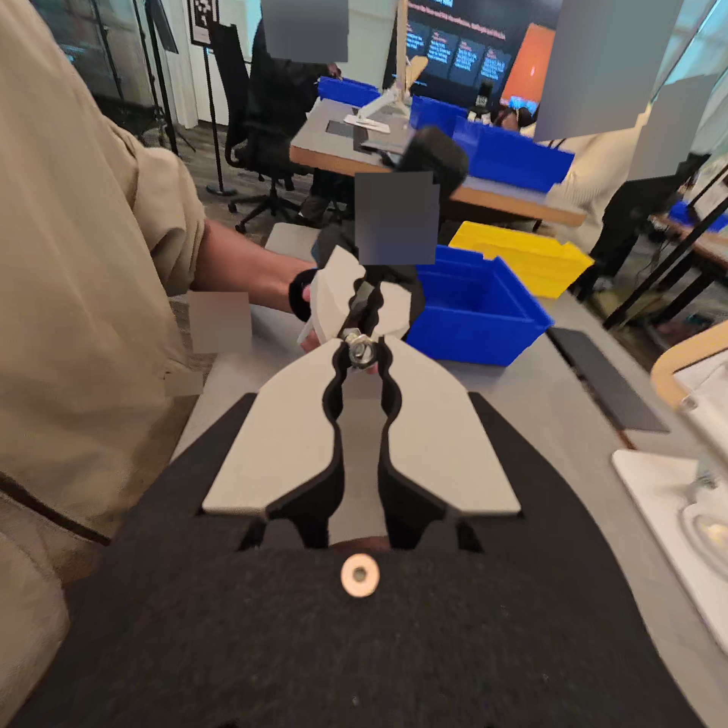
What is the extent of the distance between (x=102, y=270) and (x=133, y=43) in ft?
14.889

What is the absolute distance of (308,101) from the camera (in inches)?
68.41

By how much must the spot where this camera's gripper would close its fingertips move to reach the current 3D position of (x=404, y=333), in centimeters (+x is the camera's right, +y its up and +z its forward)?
(2.7, 1.0, 5.5)

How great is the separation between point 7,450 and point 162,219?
26.6 cm

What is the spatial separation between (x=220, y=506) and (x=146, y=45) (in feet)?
14.640

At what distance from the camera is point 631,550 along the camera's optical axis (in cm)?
33.0

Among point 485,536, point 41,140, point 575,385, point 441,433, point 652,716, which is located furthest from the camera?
point 575,385

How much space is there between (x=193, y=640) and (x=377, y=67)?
16.232 ft

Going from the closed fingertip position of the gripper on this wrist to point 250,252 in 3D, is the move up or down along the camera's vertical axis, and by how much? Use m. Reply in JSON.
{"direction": "up", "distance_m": 0.139}

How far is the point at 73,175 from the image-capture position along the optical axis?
250 mm

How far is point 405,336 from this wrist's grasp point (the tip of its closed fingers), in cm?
7.1

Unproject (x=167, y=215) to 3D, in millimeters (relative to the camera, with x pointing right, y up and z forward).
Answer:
(-227, 171, 352)

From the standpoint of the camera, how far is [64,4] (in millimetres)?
2676

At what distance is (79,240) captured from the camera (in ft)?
0.836

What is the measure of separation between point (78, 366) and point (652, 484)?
0.644 m

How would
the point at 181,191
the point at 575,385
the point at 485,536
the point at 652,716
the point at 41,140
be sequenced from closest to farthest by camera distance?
1. the point at 652,716
2. the point at 485,536
3. the point at 41,140
4. the point at 181,191
5. the point at 575,385

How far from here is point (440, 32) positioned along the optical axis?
2.757 meters

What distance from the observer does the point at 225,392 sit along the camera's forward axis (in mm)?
365

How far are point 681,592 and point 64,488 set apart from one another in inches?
22.94

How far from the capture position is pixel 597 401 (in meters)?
0.511

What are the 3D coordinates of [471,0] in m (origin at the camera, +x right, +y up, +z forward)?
(0.933, 3.144, 2.642)

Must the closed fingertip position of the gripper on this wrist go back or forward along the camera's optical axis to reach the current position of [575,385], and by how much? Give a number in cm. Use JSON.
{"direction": "forward", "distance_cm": 37.4}

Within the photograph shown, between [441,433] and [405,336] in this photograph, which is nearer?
[441,433]

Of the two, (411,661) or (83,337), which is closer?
(411,661)

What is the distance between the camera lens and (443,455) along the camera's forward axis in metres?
0.074

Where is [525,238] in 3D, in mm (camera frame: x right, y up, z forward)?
(383, 297, 724)

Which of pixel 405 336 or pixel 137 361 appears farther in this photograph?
pixel 137 361
